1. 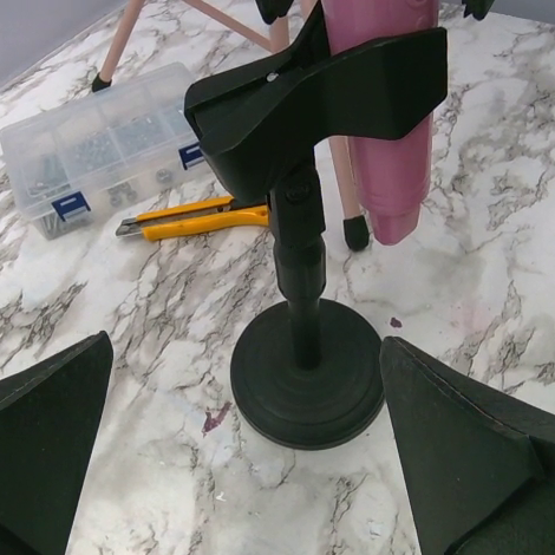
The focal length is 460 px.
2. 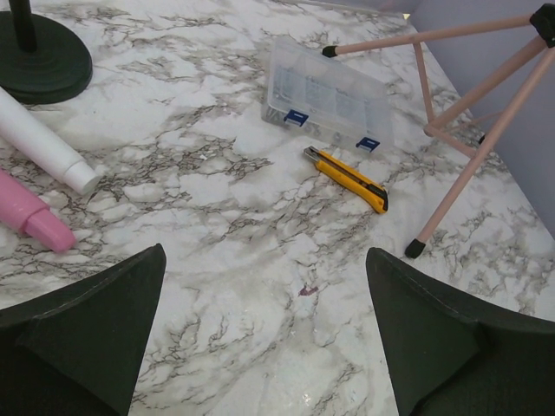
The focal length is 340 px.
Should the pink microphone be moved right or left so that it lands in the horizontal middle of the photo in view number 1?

Left

